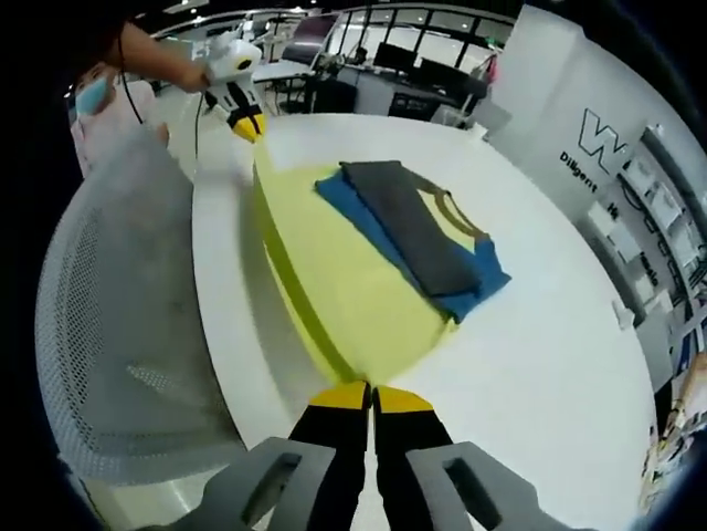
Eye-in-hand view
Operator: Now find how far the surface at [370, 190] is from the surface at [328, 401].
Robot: about 0.344 meters
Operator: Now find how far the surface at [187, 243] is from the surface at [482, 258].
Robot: about 0.448 meters
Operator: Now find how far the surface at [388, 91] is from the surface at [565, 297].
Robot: about 2.221 meters
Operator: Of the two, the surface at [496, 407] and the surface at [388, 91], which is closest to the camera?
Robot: the surface at [496, 407]
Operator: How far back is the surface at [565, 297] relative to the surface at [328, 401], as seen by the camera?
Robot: about 0.297 meters
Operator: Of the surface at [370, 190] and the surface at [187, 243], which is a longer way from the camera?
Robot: the surface at [370, 190]
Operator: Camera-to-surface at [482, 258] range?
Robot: about 0.352 meters
